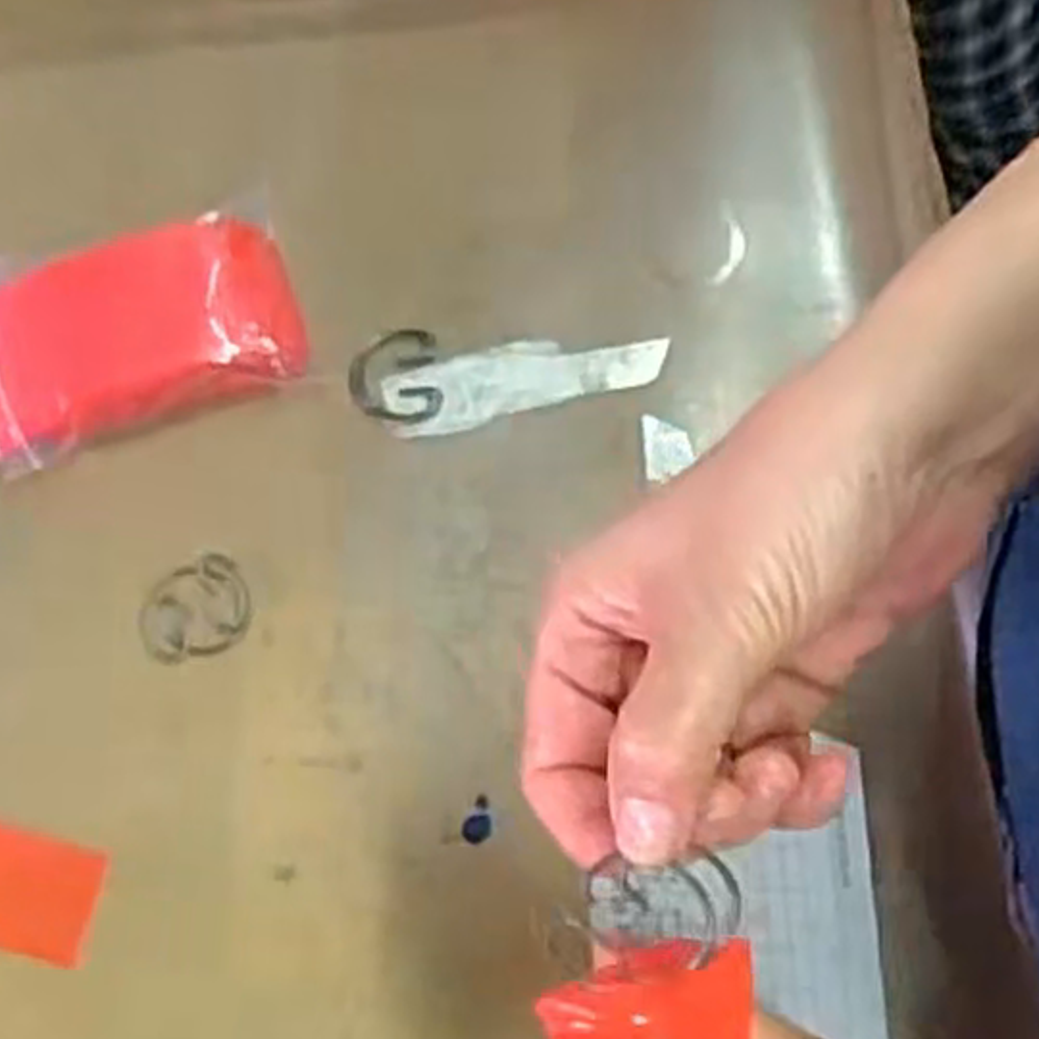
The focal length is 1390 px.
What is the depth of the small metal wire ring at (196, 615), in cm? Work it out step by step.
Endpoints: (138, 610), (254, 610)
Real size ≈ 4.3 cm
Apparent size = 254 - 138 = 116 px
Distance from the camera = focal length × real size / apparent size = 1390 × 4.3 / 116 = 51.5 cm
